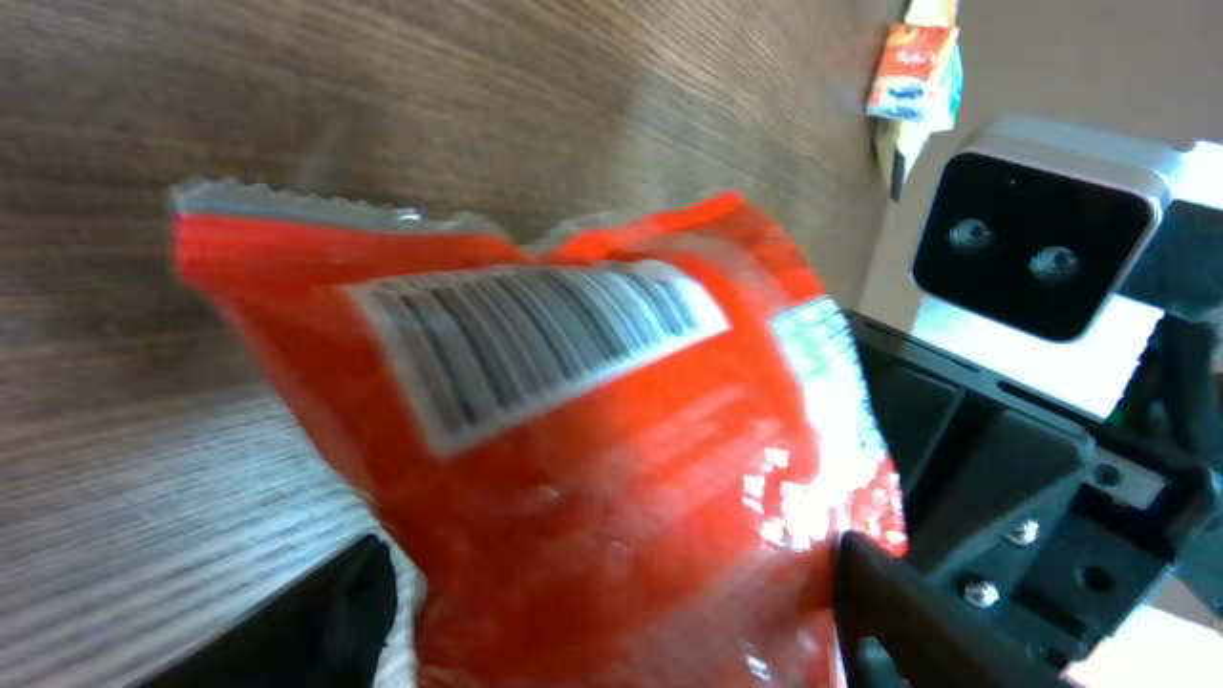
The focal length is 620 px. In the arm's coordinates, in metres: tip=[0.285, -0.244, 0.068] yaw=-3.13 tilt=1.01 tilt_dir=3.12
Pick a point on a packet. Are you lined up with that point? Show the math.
Packet: pixel (583, 408)
Spot straight below the gripper: (606, 565)
Offset right in the image ≈ 0.002 m
Offset up in the image ≈ 0.026 m
Image right, in the arm's axes = (cos(yaw), sin(yaw)) = (cos(-3.13), sin(-3.13)) = (-1.000, -0.012)
Image up, in the arm's axes = (-sin(yaw), cos(yaw)) = (0.012, -1.000)
Move = offset right × image right + offset up × image up = 0.002 × (-1.000, -0.012) + 0.026 × (0.012, -1.000) = (-0.002, -0.026) m
Target = tip + move = (0.285, -0.244) + (-0.002, -0.026) = (0.283, -0.270) m
Length of the move = √((-0.002)² + (-0.026)²) = 0.026 m
Lined up (within 0.02 m)? 0.026 ≥ 0.02, so no
